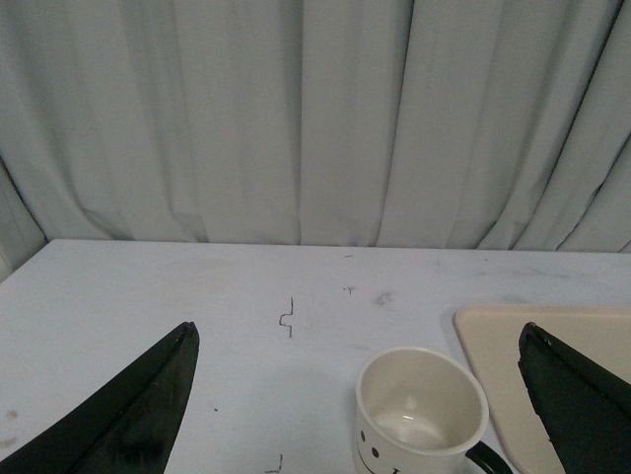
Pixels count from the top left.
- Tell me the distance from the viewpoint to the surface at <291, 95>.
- 479 millimetres.
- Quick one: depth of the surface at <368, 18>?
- 425 millimetres.
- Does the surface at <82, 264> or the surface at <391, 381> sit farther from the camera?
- The surface at <82, 264>.
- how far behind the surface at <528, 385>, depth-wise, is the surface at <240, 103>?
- 380 millimetres.
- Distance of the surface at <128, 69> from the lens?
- 452 millimetres.
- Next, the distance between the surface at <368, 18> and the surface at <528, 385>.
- 431 millimetres.
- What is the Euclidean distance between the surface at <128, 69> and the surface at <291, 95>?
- 190 millimetres.
